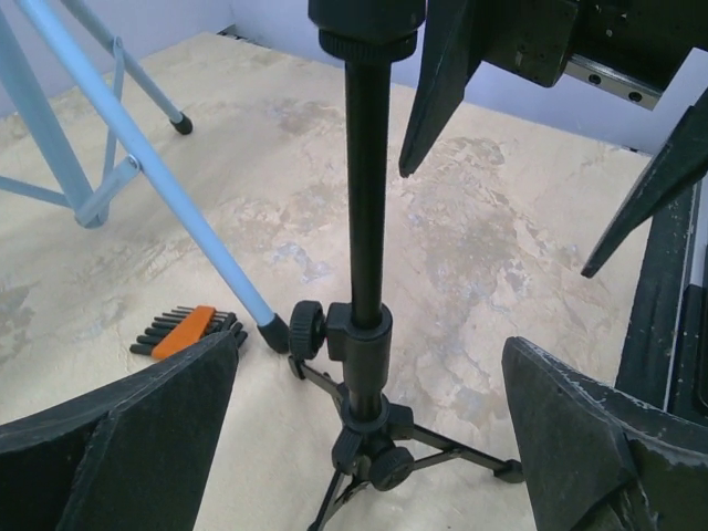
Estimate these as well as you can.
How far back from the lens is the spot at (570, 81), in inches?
It's 23.0 in away.
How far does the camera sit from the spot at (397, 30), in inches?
Around 3.6 in.
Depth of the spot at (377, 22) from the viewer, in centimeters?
The spot at (377, 22) sits about 9.1 cm away.
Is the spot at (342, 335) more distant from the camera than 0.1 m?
Yes
